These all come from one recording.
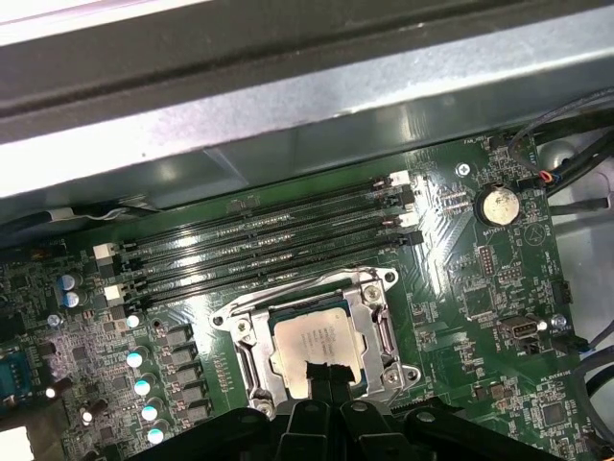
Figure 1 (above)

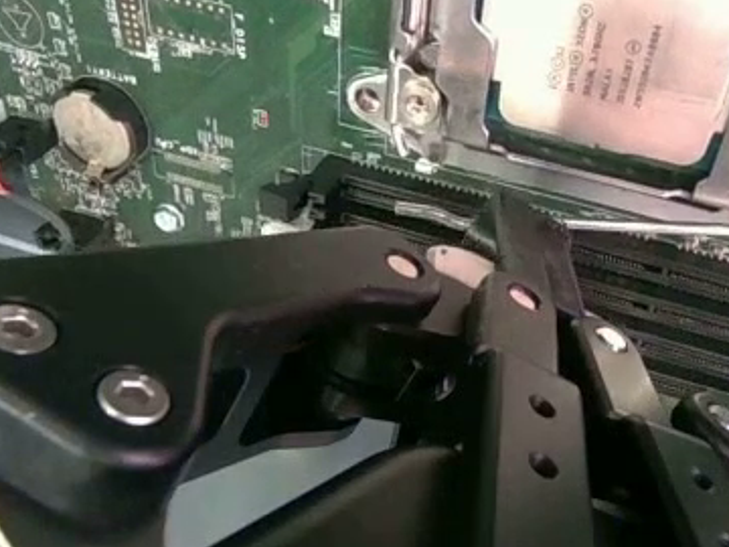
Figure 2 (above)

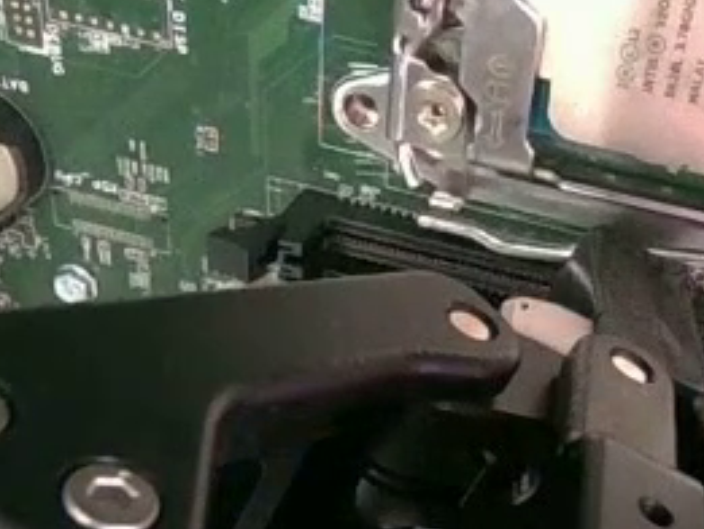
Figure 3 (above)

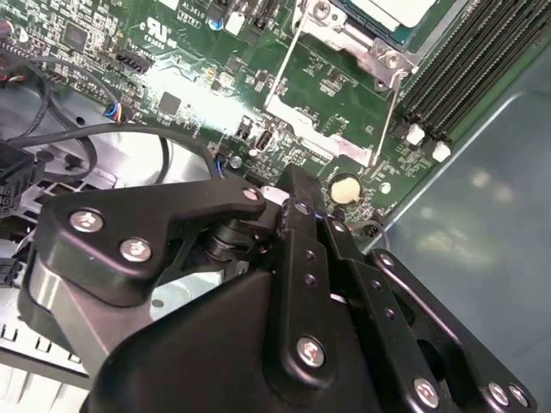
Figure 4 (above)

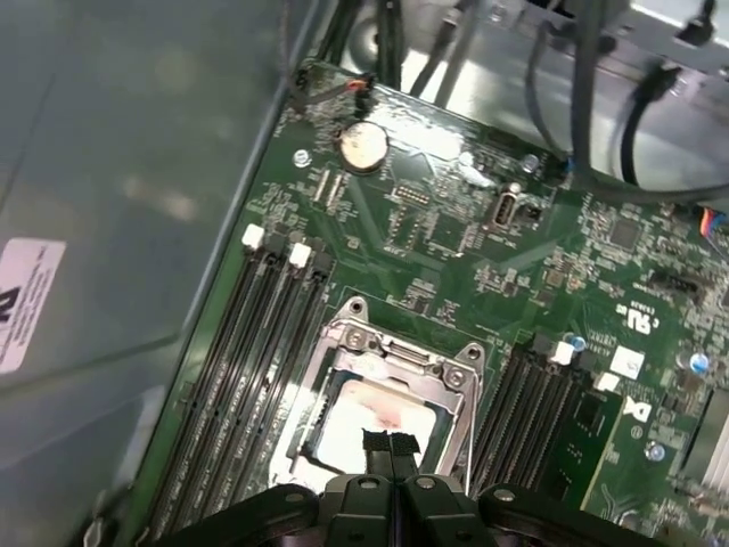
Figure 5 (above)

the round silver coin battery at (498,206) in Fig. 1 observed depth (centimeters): 20
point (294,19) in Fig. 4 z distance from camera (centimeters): 18
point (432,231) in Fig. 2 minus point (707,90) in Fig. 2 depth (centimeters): 5
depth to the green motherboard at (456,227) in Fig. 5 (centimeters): 20
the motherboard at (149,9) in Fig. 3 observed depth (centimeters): 17
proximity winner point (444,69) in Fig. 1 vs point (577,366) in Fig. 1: point (444,69) in Fig. 1
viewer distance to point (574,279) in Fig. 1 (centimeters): 23
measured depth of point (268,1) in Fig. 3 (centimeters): 16
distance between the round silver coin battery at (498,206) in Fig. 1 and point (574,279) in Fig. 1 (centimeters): 8
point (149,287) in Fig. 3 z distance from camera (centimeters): 20
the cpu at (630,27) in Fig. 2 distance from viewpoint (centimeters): 13
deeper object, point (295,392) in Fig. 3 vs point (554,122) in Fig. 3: point (554,122) in Fig. 3
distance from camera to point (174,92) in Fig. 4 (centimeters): 20
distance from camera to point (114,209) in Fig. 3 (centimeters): 19
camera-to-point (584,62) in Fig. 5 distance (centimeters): 14
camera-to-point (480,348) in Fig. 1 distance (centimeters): 21
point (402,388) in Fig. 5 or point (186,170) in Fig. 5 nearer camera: point (186,170) in Fig. 5
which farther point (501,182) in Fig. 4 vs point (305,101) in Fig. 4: point (305,101) in Fig. 4
